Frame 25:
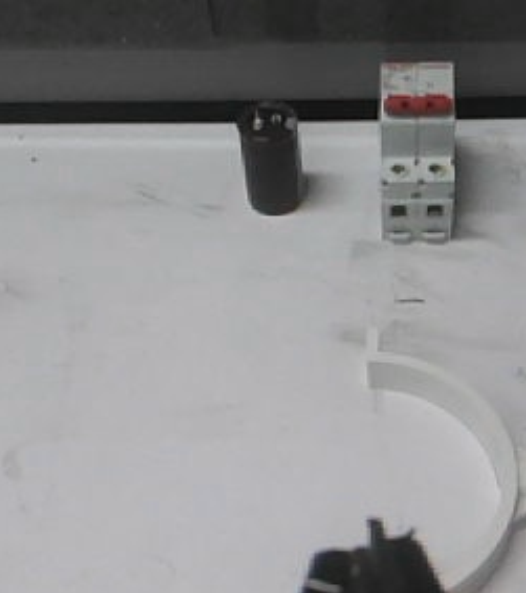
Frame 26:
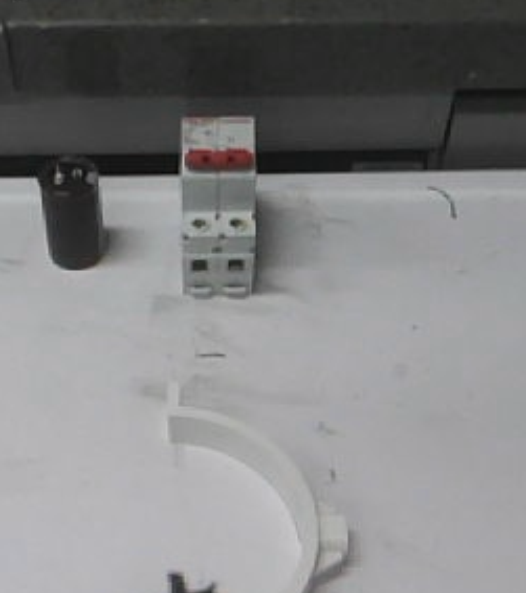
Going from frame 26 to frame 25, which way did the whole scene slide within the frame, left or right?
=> Right.
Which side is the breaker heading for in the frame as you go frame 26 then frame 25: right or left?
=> Right.
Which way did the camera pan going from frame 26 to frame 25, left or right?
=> Left.
